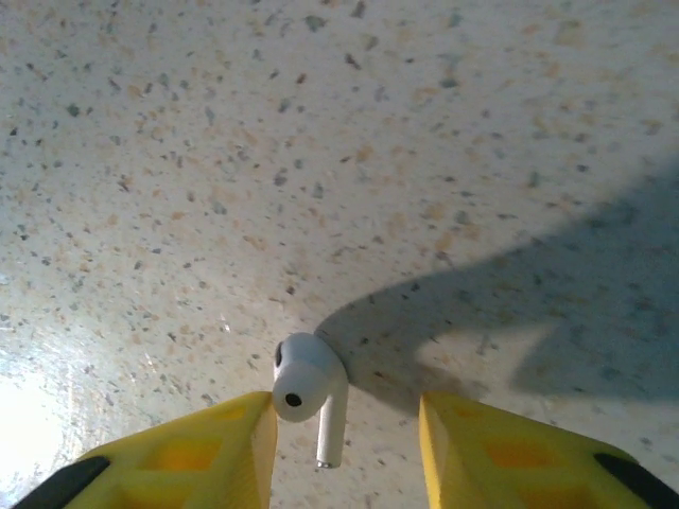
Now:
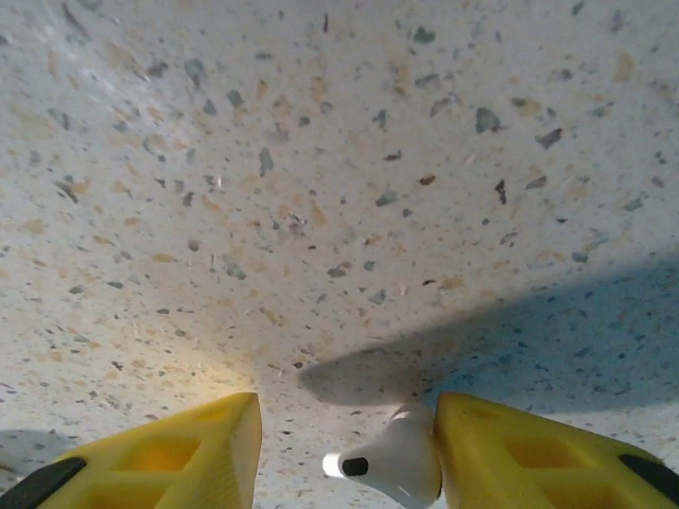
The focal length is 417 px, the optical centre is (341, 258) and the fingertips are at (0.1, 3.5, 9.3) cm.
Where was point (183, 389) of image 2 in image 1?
[219, 352]
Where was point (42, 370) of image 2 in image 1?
[130, 358]
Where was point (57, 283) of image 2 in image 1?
[128, 263]
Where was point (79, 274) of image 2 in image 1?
[137, 250]
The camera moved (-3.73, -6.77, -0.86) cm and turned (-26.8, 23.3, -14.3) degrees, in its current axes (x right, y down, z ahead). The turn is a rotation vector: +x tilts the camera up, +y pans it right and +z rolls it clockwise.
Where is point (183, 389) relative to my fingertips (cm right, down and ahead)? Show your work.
In image 1: (219, 352)
Lens distortion: small
With the camera's turn undone = (219, 352) rotated by (26.8, -23.3, 14.3) degrees = (-11, 81)
Disparity in y = 81 - 389 = -308 px
Pixels from centre = 81 - 258 = -177 px
Depth = (focal length * move down - pixels from centre * move ahead) / disparity = (417 * (-6.77) - (-177) * (-0.86)) / (-308) = (-2823.09 - 152.22) / (-308) = -2975.31 / (-308) = 9.7 cm
Right of the camera = (x - centre x) * depth / focal length = (183 - 341) * 9.7 / 417 = -3.7 cm
Down from the camera = (y - centre y) * depth / focal length = (389 - 258) * 9.7 / 417 = 3.0 cm
From the fingertips = (right, down, depth) - fingertips = (-3.7, 3.0, 9.7) - (0.1, 3.5, 9.3) = (-3.8, -0.5, 0.4) cm
Would the fingertips close on that exact spot? maybe
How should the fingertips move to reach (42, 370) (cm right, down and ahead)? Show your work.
In image 1: (130, 358)
Lens distortion: small
With the camera's turn undone = (130, 358) rotated by (26.8, -23.3, 14.3) degrees = (-173, 48)
Disparity in y = 48 - 370 = -322 px
Pixels from centre = 48 - 258 = -210 px
Depth = (focal length * move down - pixels from centre * move ahead) / disparity = (417 * (-6.77) - (-210) * (-0.86)) / (-322) = (-2823.09 - 180.6) / (-322) = -3003.69 / (-322) = 9.3 cm
Right of the camera = (x - centre x) * depth / focal length = (42 - 341) * 9.3 / 417 = -6.7 cm
Down from the camera = (y - centre y) * depth / focal length = (370 - 258) * 9.3 / 417 = 2.5 cm
From the fingertips = (right, down, depth) - fingertips = (-6.7, 2.5, 9.3) - (0.1, 3.5, 9.3) = (-6.8, -1.0, 0.0) cm
Would the fingertips close on that exact spot? no
